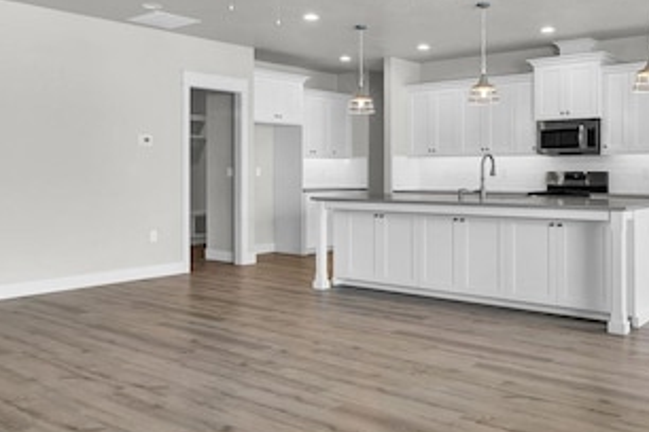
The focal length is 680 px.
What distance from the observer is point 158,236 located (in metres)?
7.75

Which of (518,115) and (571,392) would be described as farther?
(518,115)

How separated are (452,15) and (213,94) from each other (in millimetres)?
3947

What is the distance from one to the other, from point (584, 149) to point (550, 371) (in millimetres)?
4244

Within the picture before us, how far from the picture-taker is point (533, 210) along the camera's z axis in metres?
5.12

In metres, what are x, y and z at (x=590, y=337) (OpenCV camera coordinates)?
(1.85, 0.83, 4.65)

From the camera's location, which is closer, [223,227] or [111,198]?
[111,198]

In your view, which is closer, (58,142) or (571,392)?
(571,392)

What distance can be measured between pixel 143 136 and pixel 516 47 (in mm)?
4617

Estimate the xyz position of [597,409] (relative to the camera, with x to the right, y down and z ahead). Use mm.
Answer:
(1341, 937, 3316)

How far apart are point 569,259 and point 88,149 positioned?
4.79 metres

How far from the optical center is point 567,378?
3.81 meters

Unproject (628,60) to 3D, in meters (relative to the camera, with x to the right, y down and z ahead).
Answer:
(3.55, -1.81, 7.40)

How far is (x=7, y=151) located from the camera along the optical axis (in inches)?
255

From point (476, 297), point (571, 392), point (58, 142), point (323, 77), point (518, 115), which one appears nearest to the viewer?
point (571, 392)

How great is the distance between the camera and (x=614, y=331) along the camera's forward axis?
4.73m

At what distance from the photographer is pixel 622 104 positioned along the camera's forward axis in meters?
7.24

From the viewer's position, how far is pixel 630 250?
15.8 ft

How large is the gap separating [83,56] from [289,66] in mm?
3407

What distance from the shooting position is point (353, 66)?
989cm

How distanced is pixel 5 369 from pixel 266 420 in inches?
74.2

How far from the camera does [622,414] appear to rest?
3247 mm

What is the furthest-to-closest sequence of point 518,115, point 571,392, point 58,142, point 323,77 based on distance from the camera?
point 323,77, point 518,115, point 58,142, point 571,392
